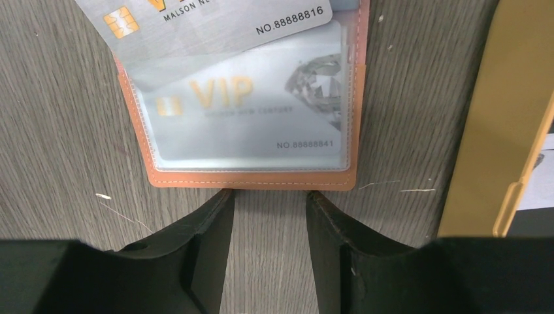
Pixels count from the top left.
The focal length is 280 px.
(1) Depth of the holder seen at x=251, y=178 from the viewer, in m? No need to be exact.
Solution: 0.13m
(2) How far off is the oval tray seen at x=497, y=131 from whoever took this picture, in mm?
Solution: 98mm
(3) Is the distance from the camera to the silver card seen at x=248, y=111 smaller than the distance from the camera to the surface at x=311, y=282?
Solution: Yep
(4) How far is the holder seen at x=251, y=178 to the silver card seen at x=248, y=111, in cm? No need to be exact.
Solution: 3cm
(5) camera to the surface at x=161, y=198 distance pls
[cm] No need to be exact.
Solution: 16cm
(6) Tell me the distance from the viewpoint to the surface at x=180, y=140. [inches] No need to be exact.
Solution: 5in
